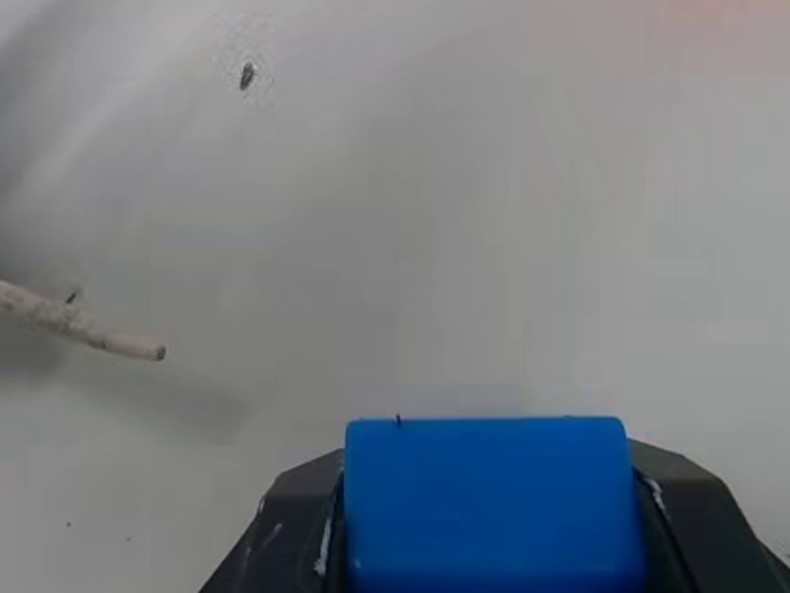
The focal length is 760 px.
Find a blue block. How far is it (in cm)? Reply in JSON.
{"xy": [495, 536], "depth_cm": 7.2}
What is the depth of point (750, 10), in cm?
14.7
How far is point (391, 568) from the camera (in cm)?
7.2
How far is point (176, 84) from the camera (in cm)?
16.5
